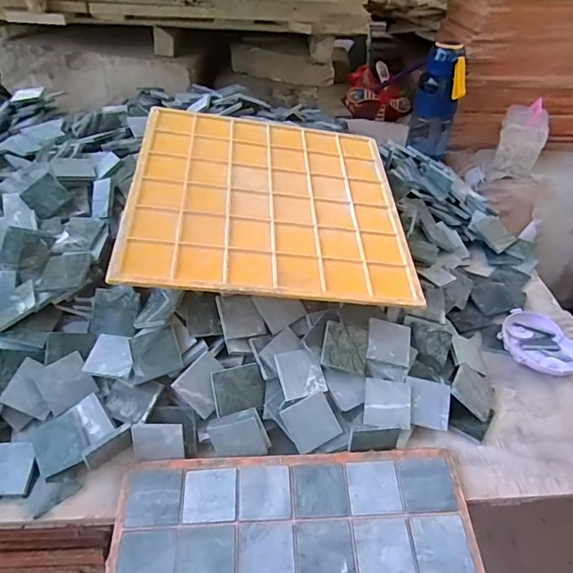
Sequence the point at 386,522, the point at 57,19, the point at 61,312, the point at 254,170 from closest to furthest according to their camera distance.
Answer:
1. the point at 386,522
2. the point at 61,312
3. the point at 254,170
4. the point at 57,19

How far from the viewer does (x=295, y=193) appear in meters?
0.582

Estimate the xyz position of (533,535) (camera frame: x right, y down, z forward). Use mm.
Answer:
(454, 458, 854)

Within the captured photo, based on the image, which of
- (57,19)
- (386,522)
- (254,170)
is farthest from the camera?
(57,19)

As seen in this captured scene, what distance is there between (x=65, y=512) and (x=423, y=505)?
0.338 m

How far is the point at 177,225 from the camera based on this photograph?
0.507 m

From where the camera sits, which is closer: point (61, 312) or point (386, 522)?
point (386, 522)

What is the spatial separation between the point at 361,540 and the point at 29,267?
454 millimetres

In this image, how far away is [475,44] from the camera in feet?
2.987

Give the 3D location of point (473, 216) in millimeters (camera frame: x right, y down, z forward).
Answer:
(299, -112, 741)

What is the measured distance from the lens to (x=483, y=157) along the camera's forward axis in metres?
1.001

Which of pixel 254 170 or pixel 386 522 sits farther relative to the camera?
pixel 254 170

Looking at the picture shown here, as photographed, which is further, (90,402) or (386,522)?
(90,402)

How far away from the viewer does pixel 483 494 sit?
0.451m

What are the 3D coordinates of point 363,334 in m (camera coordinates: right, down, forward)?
(0.085, 0.053, 0.511)

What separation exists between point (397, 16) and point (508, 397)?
3.878 ft

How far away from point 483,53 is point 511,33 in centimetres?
6.3

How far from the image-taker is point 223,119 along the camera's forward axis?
0.646 meters

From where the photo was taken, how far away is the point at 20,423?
0.476 m

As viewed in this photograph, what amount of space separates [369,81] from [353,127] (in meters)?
0.280

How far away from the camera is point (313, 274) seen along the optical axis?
1.628 feet

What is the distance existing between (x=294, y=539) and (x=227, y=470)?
0.089 m

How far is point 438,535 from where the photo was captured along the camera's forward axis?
0.417 m
